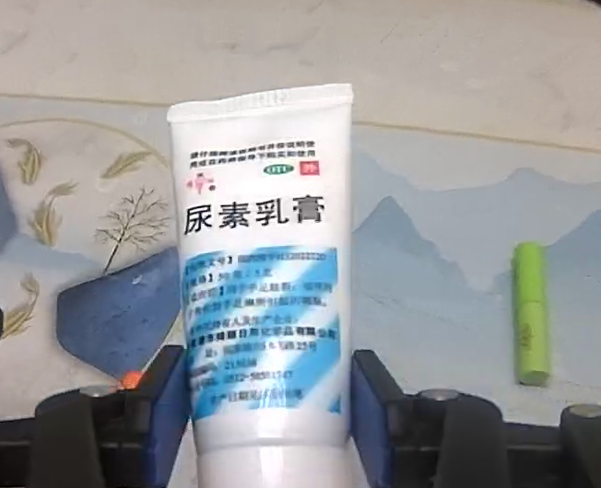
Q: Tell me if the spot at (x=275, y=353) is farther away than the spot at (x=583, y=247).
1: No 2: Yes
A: 1: No
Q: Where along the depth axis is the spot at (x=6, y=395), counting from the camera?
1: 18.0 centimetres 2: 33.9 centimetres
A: 2: 33.9 centimetres
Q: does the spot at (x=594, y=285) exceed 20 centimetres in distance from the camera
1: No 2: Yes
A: 2: Yes
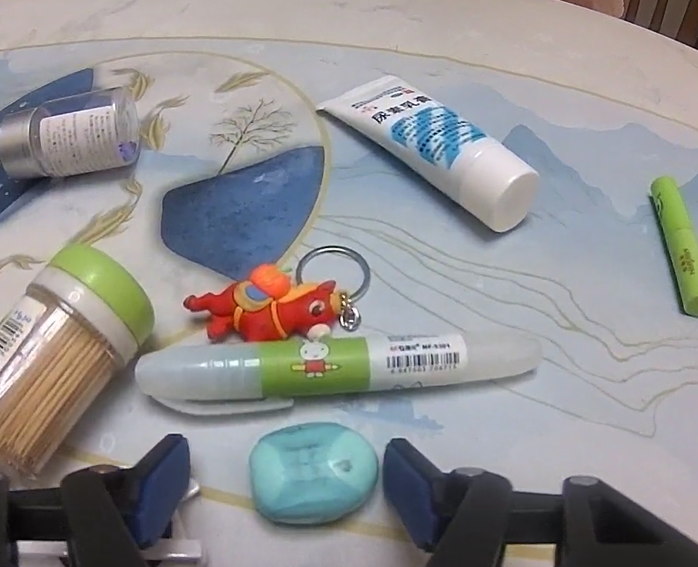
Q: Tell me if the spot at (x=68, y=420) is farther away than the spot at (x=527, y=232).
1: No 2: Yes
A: 1: No
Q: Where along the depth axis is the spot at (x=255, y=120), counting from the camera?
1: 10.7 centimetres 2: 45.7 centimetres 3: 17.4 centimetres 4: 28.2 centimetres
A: 4: 28.2 centimetres
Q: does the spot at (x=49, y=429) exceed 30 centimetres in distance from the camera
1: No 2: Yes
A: 1: No
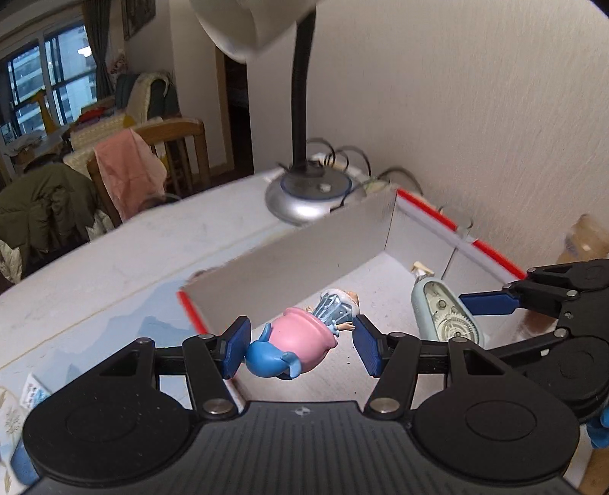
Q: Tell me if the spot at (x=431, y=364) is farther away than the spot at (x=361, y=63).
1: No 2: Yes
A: 1: No
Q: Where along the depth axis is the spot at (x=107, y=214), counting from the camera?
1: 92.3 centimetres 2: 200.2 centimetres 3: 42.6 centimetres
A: 1: 92.3 centimetres
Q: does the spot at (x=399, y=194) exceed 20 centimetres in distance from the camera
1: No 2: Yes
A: 2: Yes
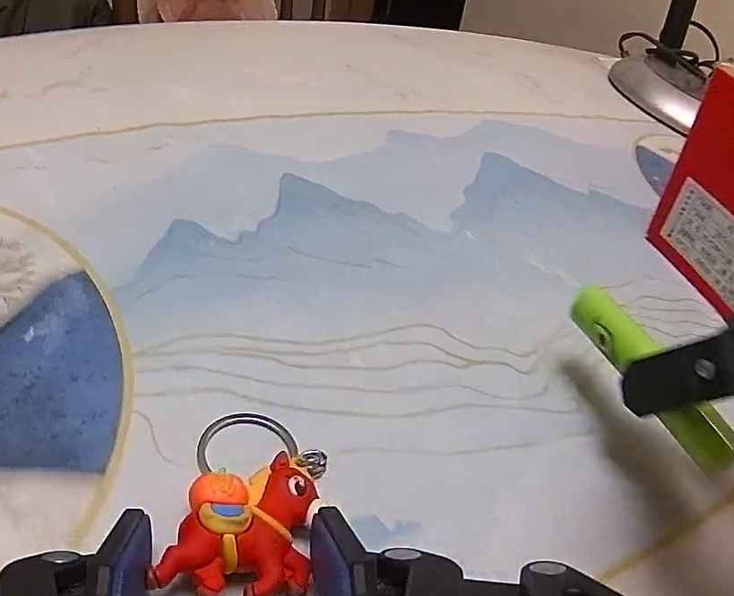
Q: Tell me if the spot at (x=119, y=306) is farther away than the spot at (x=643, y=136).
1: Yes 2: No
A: 2: No
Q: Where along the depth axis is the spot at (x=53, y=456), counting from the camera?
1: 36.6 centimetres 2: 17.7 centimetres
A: 2: 17.7 centimetres
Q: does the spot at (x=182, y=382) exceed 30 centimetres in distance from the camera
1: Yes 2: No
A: 2: No
